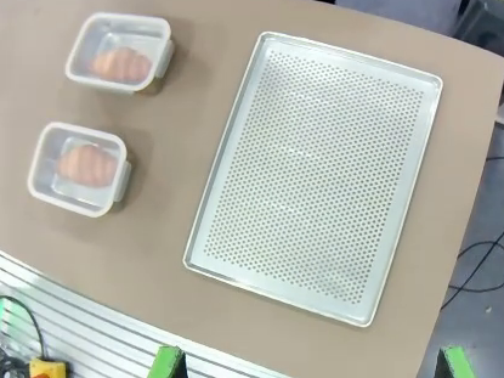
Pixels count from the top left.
Prompt: Width across the perforated metal tray, please.
Response: ~307 millimeters

